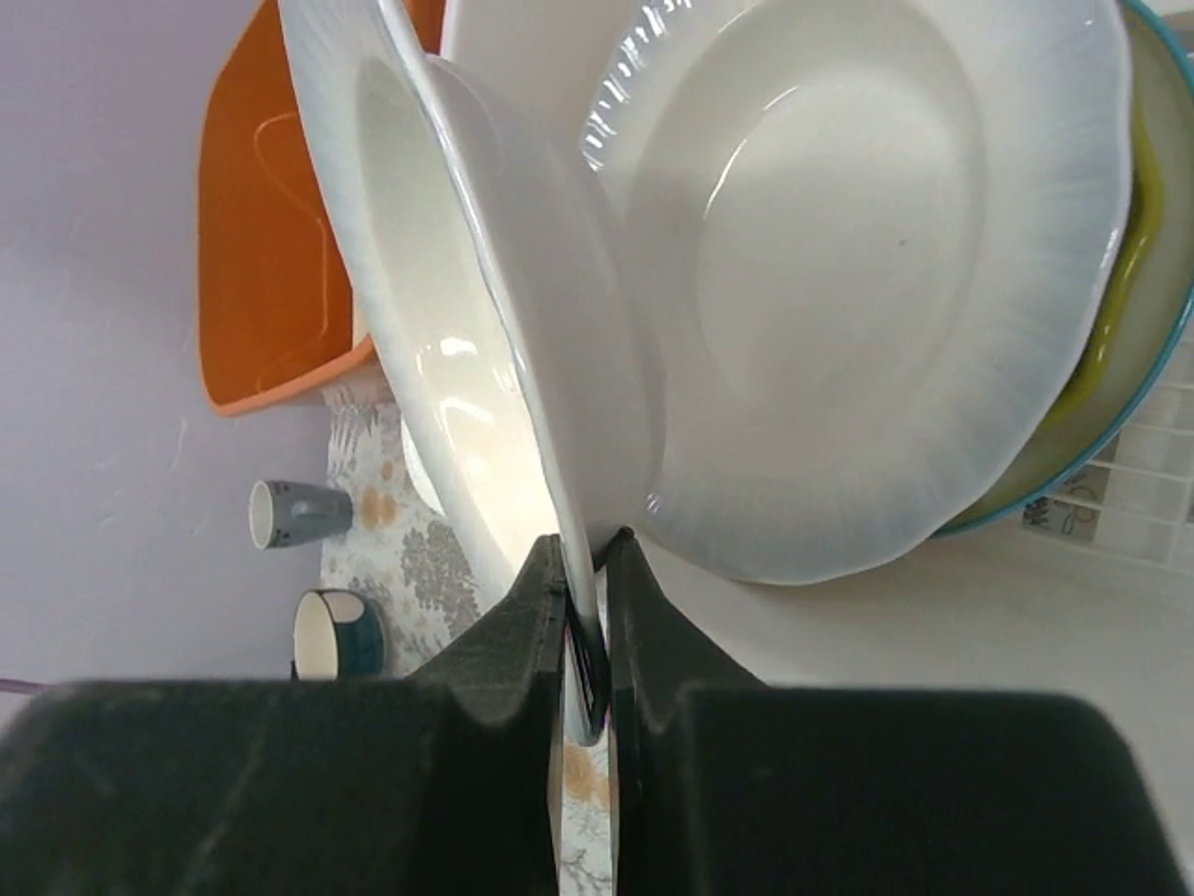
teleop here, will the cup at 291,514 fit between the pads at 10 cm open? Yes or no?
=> yes
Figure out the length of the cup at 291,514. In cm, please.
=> 10.0
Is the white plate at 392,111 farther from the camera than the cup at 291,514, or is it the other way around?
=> cup
